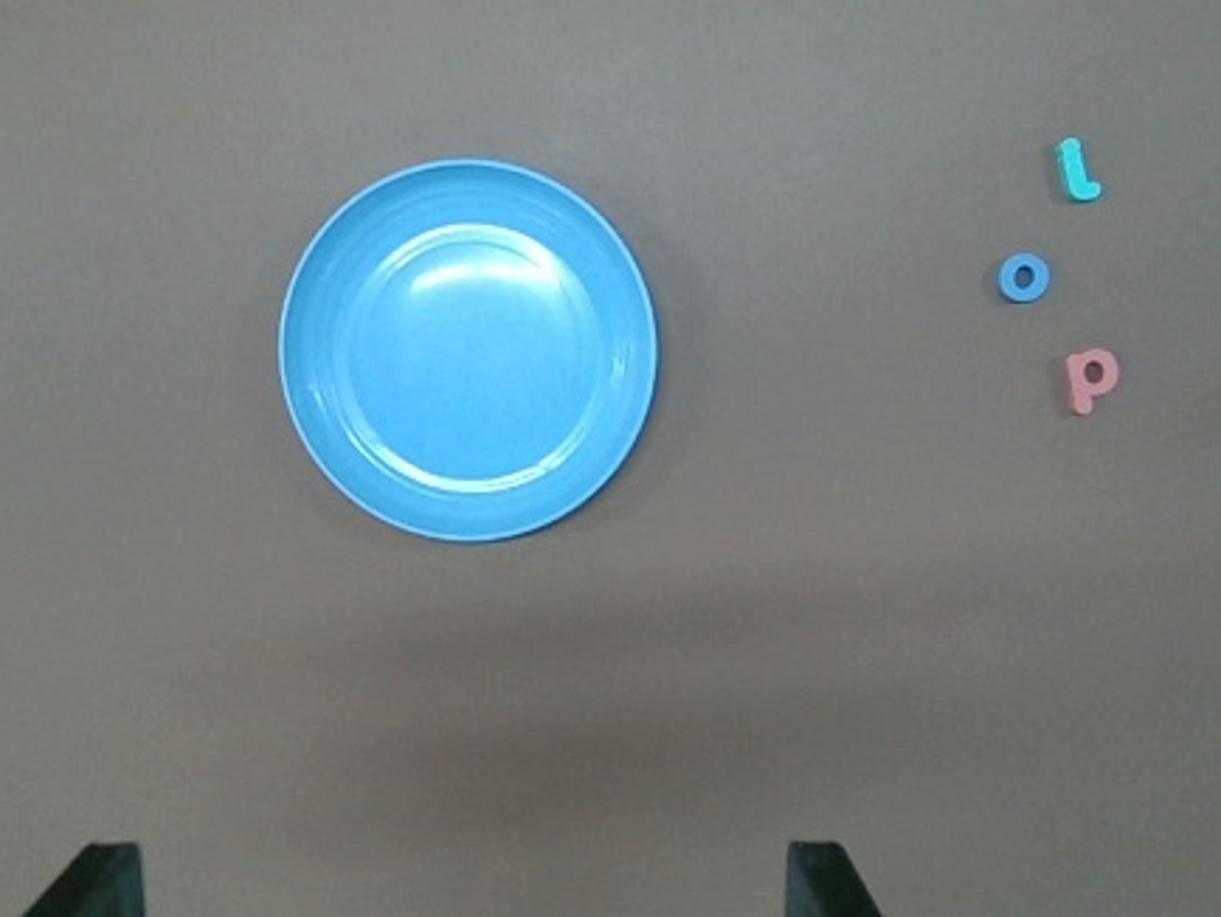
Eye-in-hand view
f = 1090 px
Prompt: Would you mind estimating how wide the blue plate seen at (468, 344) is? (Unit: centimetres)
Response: Approximately 19.8 cm

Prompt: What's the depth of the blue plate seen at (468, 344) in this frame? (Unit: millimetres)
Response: Approximately 582 mm

